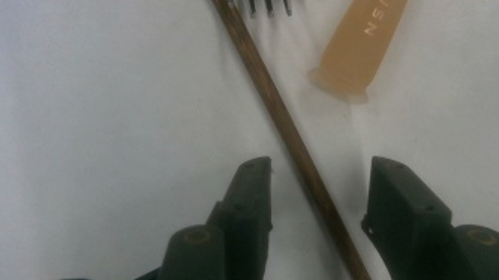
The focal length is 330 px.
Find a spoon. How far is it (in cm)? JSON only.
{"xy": [364, 32], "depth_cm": 9.9}
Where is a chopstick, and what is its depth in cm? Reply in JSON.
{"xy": [297, 153], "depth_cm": 11.3}
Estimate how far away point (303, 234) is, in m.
0.116
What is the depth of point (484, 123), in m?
0.119
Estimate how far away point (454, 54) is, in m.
0.118
